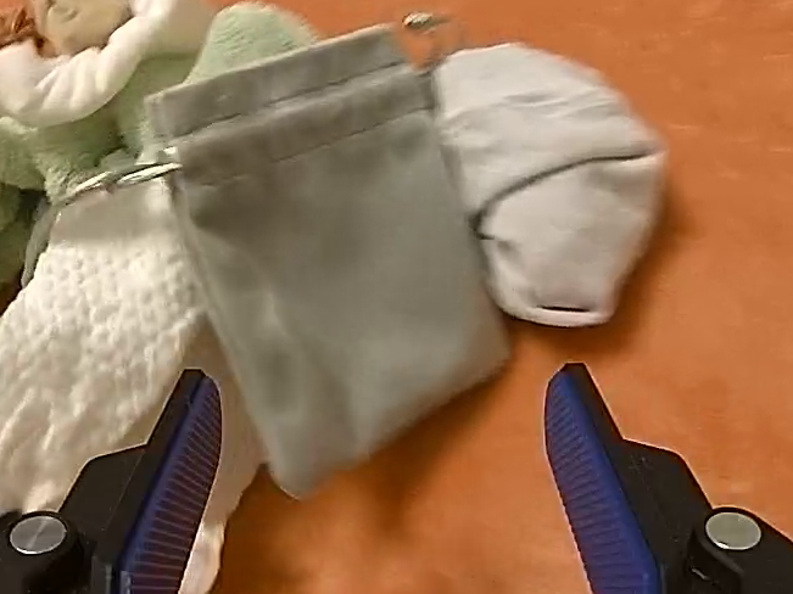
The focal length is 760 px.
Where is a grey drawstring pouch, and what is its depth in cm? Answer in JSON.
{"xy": [327, 236], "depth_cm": 17.3}
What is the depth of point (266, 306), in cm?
16.3
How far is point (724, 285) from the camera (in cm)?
18.8
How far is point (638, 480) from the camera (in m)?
0.091
